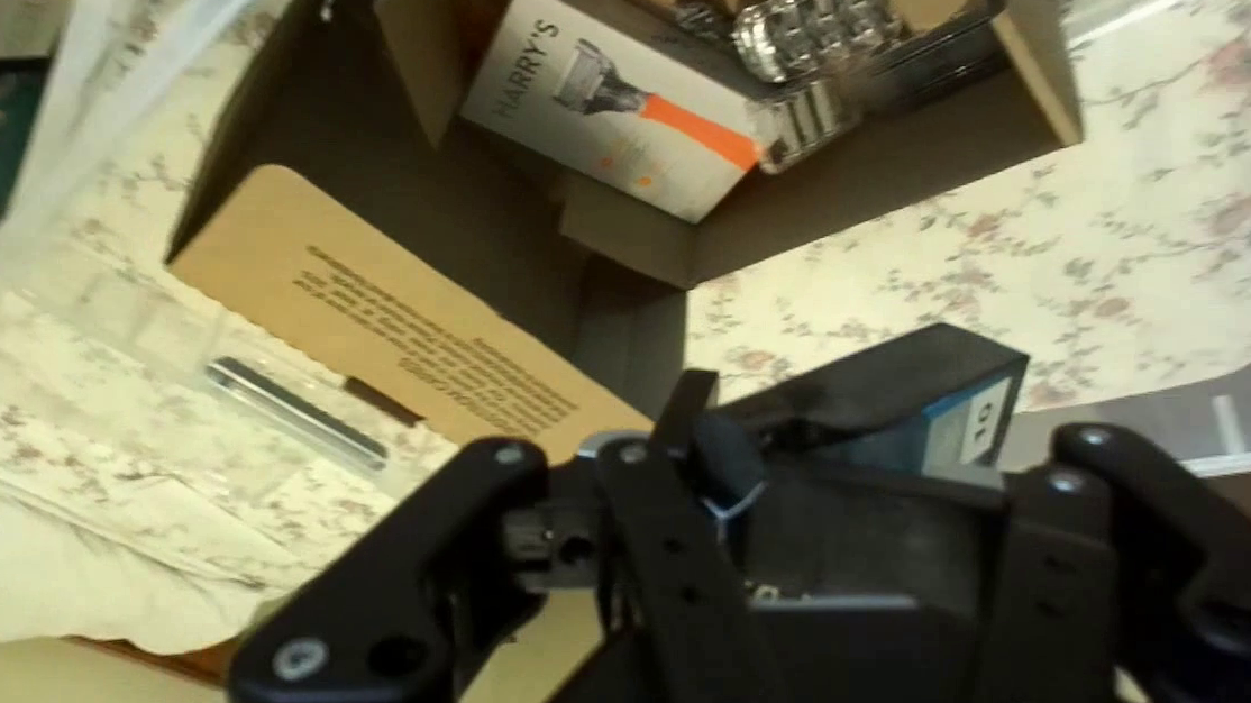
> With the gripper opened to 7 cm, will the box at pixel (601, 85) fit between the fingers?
no
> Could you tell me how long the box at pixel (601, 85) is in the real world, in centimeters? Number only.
18.7
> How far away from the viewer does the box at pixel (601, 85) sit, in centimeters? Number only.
52.1
